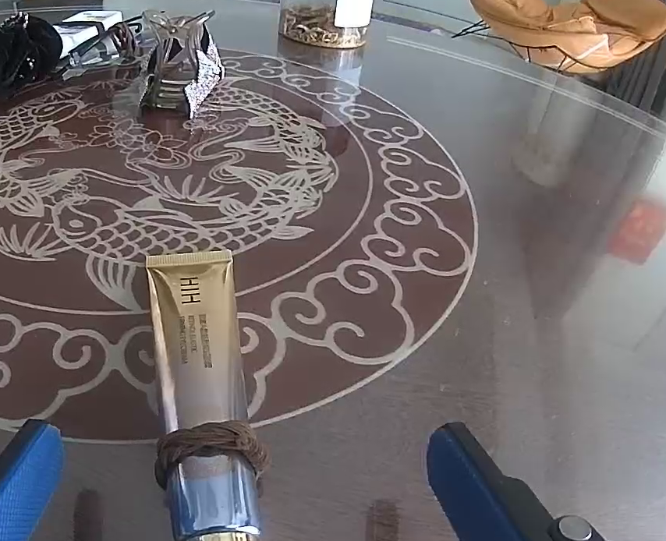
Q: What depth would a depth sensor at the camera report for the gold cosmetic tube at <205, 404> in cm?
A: about 12.3cm
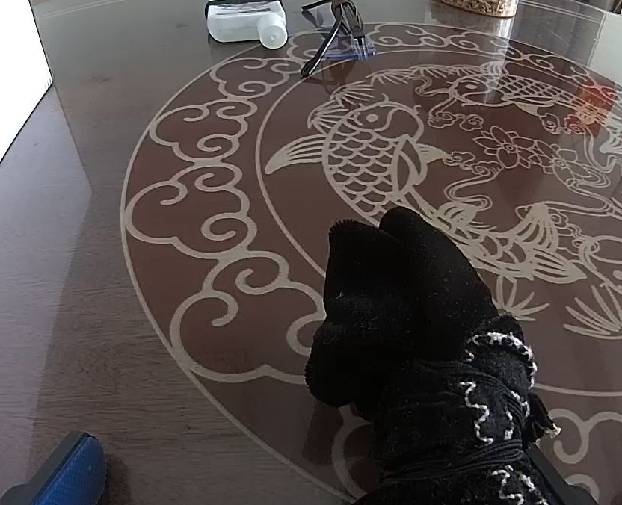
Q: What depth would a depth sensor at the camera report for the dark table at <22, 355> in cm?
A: about 12.8cm
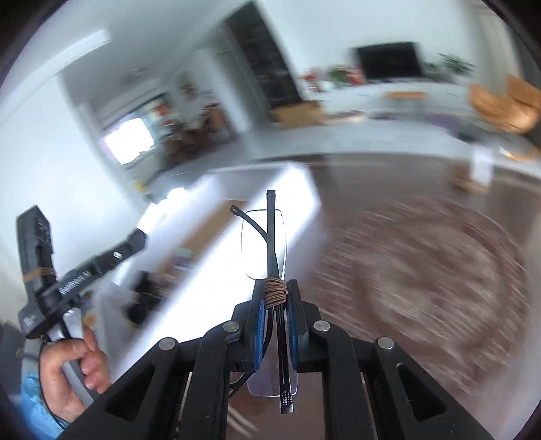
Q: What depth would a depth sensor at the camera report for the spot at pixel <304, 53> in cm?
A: about 219.6cm
